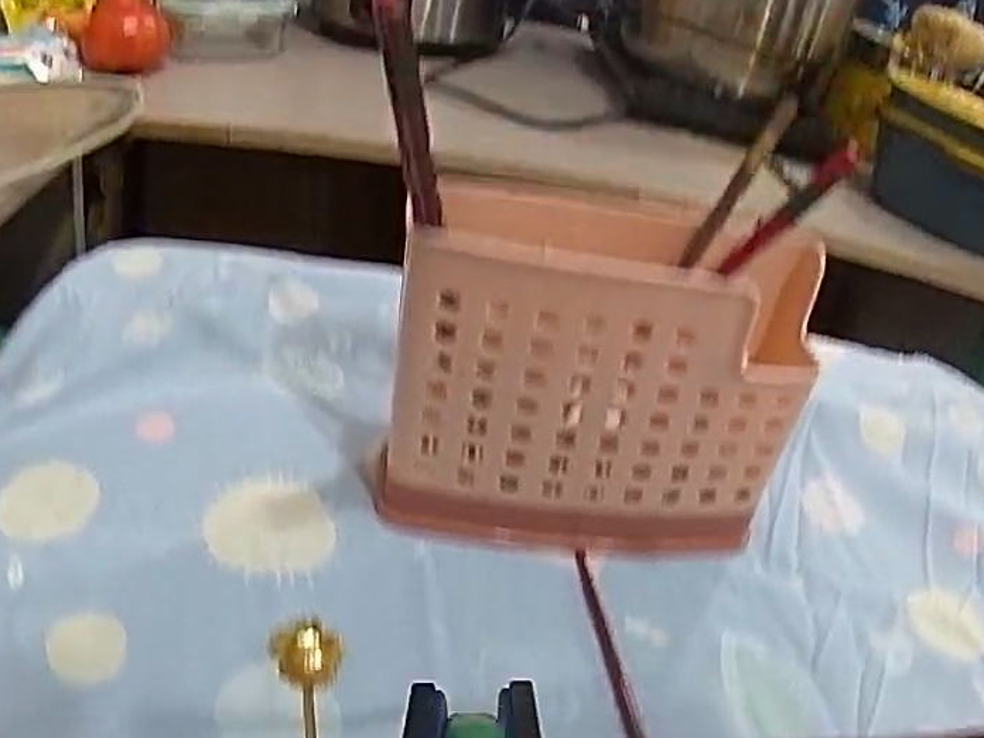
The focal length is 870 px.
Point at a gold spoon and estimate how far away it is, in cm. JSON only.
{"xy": [308, 651], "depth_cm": 32.7}
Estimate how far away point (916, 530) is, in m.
0.45
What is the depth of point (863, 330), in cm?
93.3
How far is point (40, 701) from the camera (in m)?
0.29
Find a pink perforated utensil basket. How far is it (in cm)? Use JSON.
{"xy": [591, 396], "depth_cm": 35.6}
